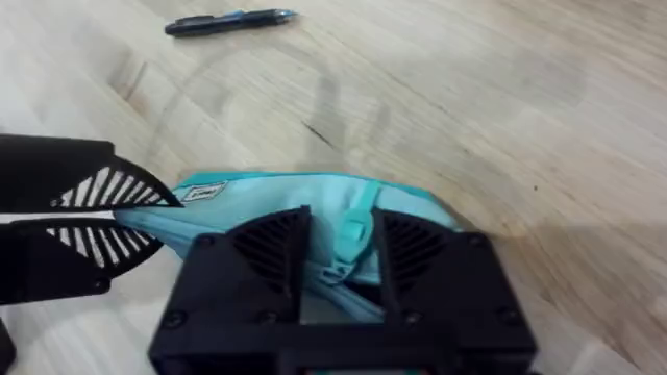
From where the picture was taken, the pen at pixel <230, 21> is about 338 mm away.
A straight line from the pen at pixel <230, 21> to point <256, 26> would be 26 mm long.
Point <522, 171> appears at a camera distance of 232 mm.
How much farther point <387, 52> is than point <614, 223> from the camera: 69 mm.
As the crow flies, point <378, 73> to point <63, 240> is 227 mm.
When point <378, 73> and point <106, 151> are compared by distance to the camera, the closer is point <106, 151>.
